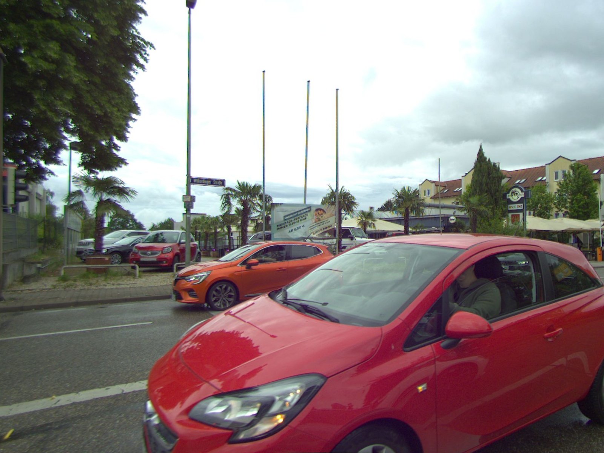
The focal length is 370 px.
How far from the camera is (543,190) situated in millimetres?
51724

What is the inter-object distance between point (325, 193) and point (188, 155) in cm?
683

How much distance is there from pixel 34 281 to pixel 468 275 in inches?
472

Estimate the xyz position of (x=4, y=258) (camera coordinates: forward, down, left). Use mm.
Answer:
(10807, 837, 8108)

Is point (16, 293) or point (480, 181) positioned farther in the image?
point (480, 181)

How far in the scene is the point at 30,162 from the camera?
58.4ft

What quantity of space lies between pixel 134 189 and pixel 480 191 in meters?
17.5

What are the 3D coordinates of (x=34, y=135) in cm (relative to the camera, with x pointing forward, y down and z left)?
(1753, -390, 1187)

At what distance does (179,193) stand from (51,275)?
4426 millimetres

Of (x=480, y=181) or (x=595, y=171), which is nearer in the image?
(x=480, y=181)

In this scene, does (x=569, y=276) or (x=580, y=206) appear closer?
(x=569, y=276)

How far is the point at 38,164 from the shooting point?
58.4 ft

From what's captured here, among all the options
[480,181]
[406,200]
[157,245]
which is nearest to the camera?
[157,245]

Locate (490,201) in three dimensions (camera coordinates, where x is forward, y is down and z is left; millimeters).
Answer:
(23591, -1575, -12448)

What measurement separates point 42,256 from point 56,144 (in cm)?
745

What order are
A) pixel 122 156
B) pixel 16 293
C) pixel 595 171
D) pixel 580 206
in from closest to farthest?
pixel 16 293
pixel 122 156
pixel 580 206
pixel 595 171

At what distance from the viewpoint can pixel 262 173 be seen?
47.1ft

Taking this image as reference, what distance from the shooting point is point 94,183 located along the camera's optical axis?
478 inches

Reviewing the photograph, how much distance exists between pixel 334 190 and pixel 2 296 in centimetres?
1124

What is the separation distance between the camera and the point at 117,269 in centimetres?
1305

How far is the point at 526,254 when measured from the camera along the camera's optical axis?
265cm

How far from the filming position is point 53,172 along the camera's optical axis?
60.0 ft

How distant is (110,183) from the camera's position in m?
12.9
